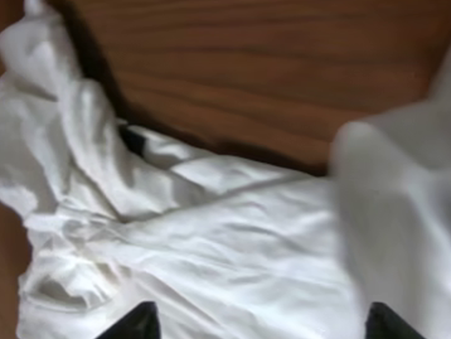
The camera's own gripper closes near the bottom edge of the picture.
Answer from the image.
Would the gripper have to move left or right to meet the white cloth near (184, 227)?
Left
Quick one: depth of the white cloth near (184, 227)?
20.5 cm
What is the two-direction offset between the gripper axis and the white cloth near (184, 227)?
4.0 cm to the left / 3.3 cm down
